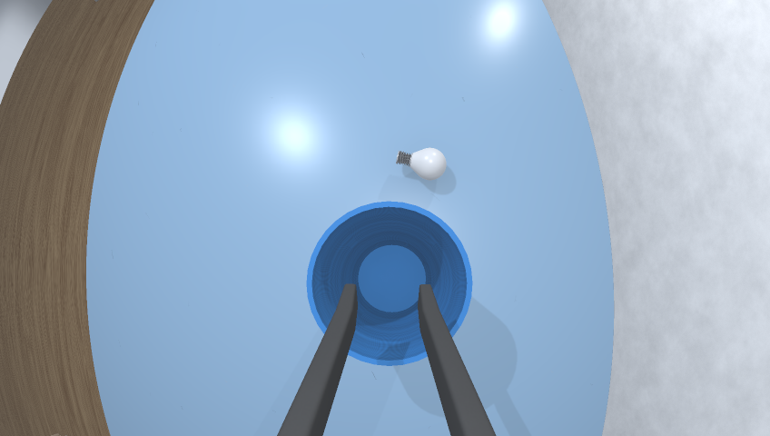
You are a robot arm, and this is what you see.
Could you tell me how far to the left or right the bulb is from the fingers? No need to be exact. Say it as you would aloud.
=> Three centimetres right
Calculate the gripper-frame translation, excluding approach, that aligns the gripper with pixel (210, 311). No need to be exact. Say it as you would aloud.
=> Seventeen centimetres left, ten centimetres down
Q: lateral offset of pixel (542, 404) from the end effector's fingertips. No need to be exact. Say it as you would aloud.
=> Fourteen centimetres right
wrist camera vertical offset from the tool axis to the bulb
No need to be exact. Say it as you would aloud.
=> Two centimetres up
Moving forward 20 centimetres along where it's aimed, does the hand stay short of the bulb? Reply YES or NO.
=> NO
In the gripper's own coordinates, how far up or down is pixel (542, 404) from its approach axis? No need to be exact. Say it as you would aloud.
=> Sixteen centimetres down
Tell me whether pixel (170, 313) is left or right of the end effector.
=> Left
